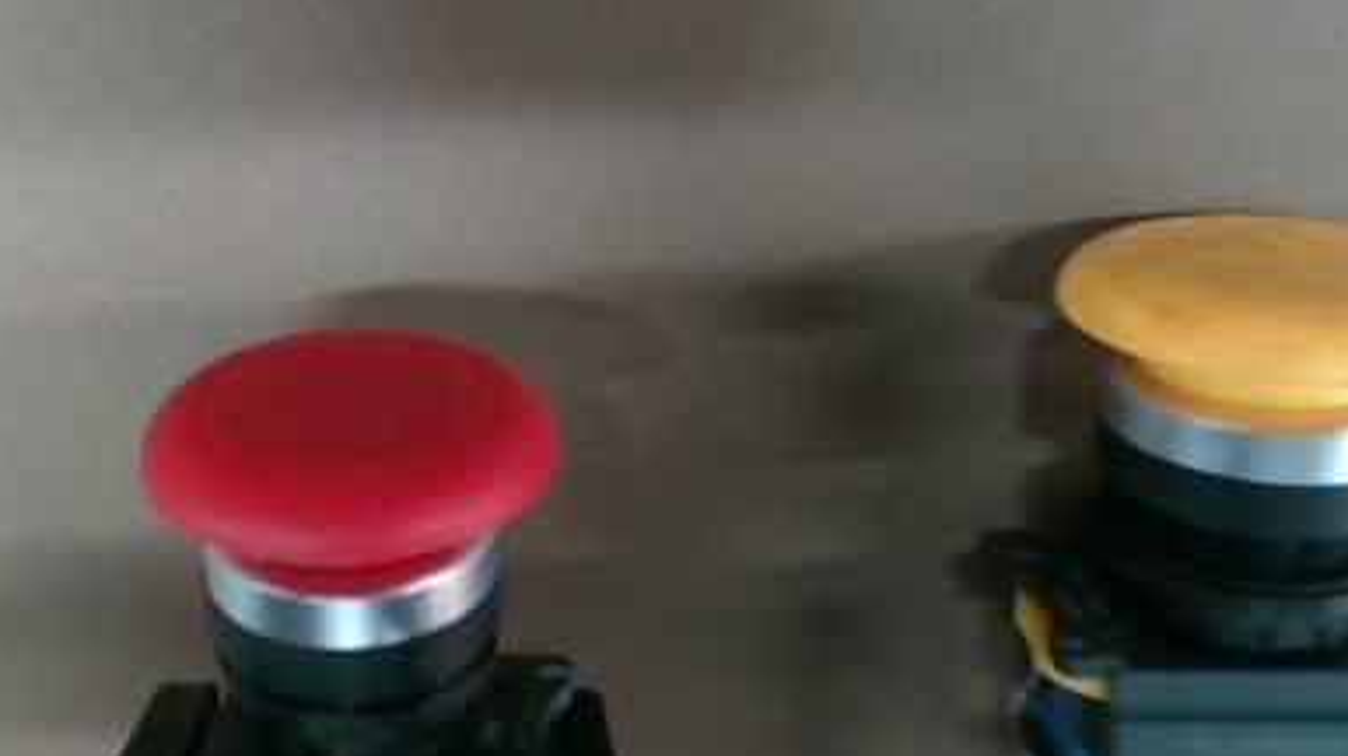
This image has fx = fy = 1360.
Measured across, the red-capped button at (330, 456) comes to 3.8 centimetres.
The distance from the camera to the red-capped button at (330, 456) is 12.3 centimetres.
